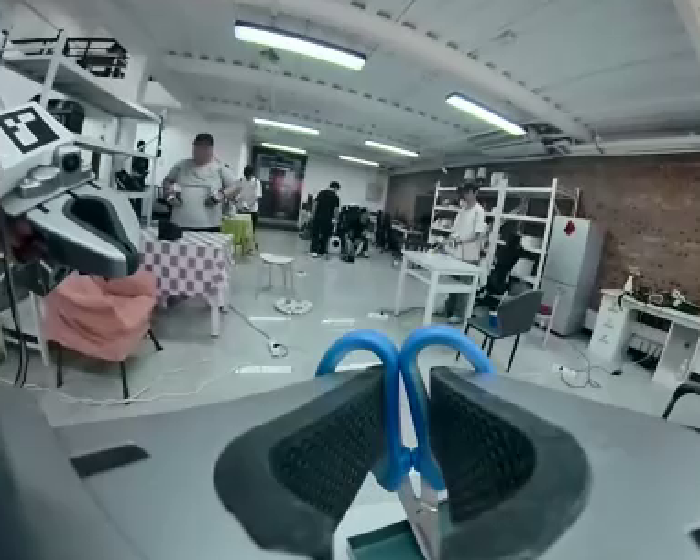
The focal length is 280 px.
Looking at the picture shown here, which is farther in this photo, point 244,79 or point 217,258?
point 244,79

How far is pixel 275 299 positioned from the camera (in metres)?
3.811

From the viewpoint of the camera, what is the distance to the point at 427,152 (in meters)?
6.385

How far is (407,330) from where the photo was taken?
335.8cm

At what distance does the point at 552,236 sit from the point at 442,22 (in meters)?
3.315

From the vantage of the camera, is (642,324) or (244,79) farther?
(244,79)

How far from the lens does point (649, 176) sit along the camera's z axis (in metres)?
2.320

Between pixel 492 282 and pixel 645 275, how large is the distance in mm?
2334

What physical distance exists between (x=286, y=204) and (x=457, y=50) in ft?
17.835

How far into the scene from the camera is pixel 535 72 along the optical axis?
2.194 m

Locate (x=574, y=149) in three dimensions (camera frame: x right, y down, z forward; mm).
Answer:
(3550, -2025, 3195)

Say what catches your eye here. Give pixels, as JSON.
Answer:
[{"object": "scissors", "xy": [394, 432]}]

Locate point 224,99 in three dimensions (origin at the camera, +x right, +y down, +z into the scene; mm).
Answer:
(-3066, -3983, 5471)

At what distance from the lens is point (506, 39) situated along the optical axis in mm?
1818

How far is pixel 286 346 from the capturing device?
8.860 ft

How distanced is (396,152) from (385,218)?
1.714m

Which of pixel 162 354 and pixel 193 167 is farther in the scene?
pixel 193 167

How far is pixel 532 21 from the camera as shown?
4.724 ft
